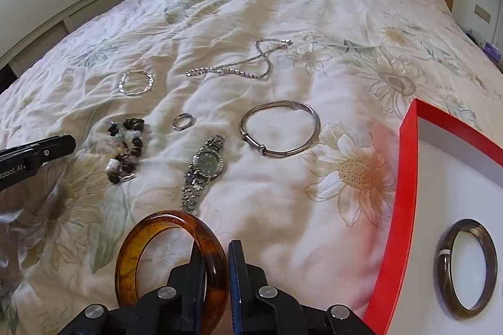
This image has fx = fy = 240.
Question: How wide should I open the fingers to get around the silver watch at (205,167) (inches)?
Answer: The true width of the silver watch at (205,167) is 0.9 inches.

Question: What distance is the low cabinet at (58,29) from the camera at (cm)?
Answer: In camera coordinates, the low cabinet at (58,29) has a depth of 98.2 centimetres.

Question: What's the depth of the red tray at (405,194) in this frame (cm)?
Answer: Along the camera's viewing axis, the red tray at (405,194) is 11.0 centimetres out.

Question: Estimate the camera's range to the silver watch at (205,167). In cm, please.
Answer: The silver watch at (205,167) sits 18.2 centimetres from the camera.

